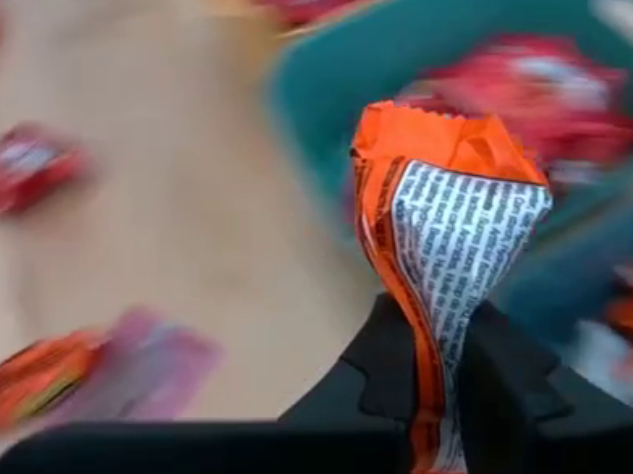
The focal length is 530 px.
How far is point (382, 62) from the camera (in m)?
0.303
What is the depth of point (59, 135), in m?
0.363
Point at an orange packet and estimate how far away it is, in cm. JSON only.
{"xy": [33, 379], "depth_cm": 25.5}
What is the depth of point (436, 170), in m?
0.093
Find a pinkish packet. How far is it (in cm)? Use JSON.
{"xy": [159, 361], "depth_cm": 27.3}
